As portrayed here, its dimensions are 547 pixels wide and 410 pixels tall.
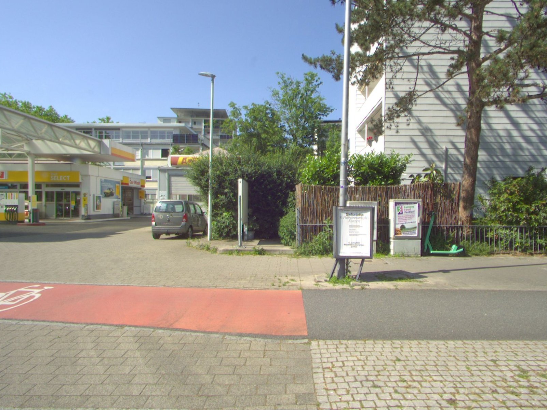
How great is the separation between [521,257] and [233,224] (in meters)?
8.53

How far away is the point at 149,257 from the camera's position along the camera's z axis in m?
8.74

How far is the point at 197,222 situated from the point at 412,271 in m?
10.5

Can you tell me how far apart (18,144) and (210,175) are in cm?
2333

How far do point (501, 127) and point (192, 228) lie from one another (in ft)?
46.3

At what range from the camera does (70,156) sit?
2817 centimetres

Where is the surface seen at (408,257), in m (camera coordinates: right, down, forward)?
(3.49, 1.32, 8.53)

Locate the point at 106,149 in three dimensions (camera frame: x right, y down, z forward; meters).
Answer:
(-12.73, -4.07, 26.07)

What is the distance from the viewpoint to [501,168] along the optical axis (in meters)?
14.4

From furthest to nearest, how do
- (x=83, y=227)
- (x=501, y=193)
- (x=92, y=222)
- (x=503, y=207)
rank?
(x=92, y=222), (x=83, y=227), (x=501, y=193), (x=503, y=207)

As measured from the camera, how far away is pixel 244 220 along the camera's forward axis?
34.0 feet

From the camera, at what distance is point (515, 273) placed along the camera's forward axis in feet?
22.4

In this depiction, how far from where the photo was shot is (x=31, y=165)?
2643 cm

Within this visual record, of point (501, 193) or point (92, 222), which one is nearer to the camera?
point (501, 193)

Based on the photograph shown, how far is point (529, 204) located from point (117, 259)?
38.7 feet

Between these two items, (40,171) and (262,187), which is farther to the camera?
(40,171)

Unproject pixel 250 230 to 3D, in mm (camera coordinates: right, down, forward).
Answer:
(-800, 880, 11845)

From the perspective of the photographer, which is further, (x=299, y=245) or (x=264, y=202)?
(x=264, y=202)

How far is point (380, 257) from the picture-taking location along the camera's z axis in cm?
850

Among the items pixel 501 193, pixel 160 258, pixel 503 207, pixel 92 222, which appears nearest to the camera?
pixel 160 258

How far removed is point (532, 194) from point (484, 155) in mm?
5556

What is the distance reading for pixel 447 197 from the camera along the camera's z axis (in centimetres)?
906

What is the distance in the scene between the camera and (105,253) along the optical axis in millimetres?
9269
